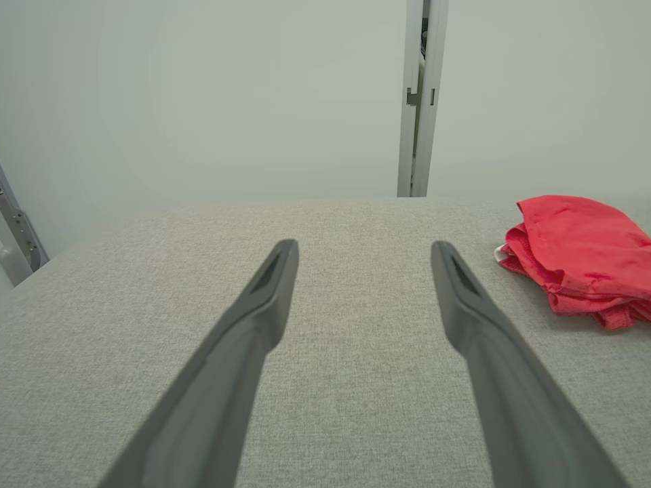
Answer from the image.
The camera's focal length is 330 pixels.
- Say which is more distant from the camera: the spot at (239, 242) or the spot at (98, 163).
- The spot at (98, 163).
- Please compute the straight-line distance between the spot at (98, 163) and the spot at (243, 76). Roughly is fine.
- 42 cm.
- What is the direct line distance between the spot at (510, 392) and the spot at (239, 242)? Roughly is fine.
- 37 cm.
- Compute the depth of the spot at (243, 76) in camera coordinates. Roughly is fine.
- 71 cm.
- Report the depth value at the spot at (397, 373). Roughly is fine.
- 24 cm.
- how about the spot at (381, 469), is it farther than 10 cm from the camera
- Yep.
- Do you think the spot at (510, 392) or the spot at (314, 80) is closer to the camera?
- The spot at (510, 392).
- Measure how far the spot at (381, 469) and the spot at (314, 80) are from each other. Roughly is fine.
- 71 cm.
